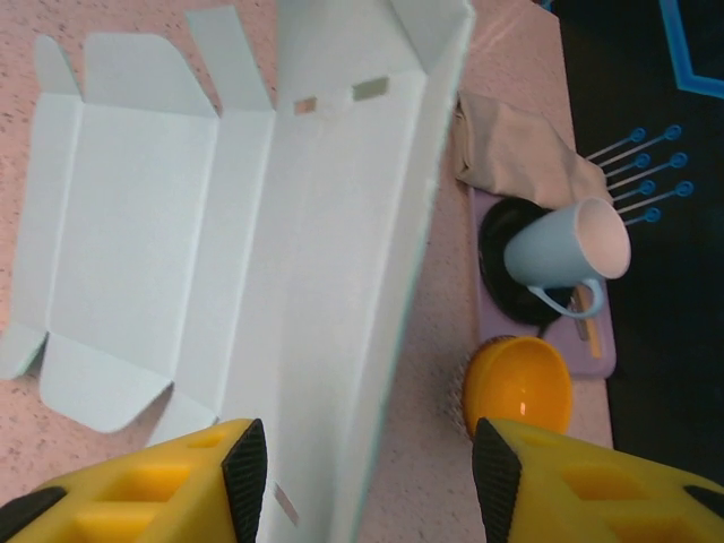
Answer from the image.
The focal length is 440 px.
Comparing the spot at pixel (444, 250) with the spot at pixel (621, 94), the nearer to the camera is the spot at pixel (444, 250).
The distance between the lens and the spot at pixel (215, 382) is 21.5 centimeters.
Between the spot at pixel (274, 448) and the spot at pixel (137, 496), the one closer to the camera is the spot at pixel (137, 496).
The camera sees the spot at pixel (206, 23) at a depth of 20.0 centimeters.
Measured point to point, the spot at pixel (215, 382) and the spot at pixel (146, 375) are 5.3 centimeters apart.
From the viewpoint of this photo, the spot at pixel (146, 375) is 24.0 centimeters away.
